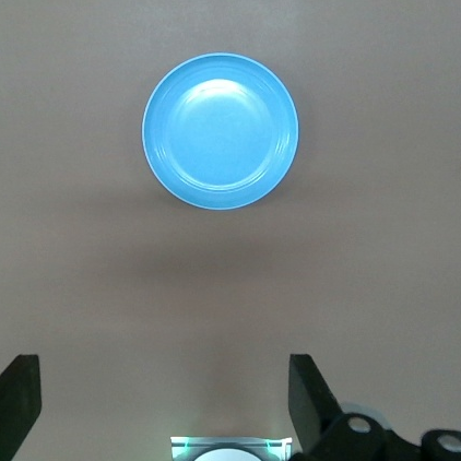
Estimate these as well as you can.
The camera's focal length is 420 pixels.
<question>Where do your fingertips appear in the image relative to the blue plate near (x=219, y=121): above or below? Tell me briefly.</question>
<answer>The fingertips appear below the blue plate near (x=219, y=121) in the image.</answer>
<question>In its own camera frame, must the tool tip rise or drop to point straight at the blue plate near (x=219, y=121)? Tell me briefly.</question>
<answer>Go up to aim at the blue plate.</answer>
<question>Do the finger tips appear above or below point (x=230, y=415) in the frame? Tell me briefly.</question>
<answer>In the frame, the finger tips are above point (x=230, y=415).</answer>
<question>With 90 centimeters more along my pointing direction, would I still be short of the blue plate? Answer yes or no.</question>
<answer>no</answer>
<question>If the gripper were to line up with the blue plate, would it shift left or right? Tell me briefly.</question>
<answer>The blue plate? right.</answer>
